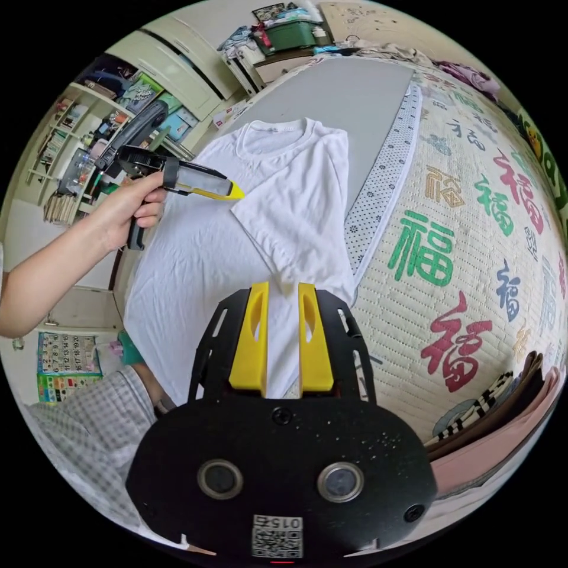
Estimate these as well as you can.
What is the depth value of the surface at (377, 198)?
A) 0.235 metres
B) 0.163 metres
Answer: A
What is the depth value of the surface at (422, 268)?
A) 0.206 metres
B) 0.118 metres
Answer: A
What is the depth value of the surface at (395, 174)?
A) 0.154 metres
B) 0.226 metres
Answer: B
What is the depth value of the surface at (258, 264)?
A) 0.449 metres
B) 0.292 metres
Answer: B
What is the depth value of the surface at (313, 202)?
A) 0.153 metres
B) 0.466 metres
C) 0.267 metres
Answer: C
What is the depth value of the surface at (402, 178)?
A) 0.102 metres
B) 0.224 metres
C) 0.151 metres
Answer: B
What is the distance between the camera and the surface at (194, 337)?
A) 0.324 metres
B) 0.070 metres
C) 0.151 metres
D) 0.696 metres
Answer: A
What's the spatial distance between the surface at (194, 337) and the surface at (377, 198)?
A) 0.239 metres
B) 0.444 metres
Answer: B
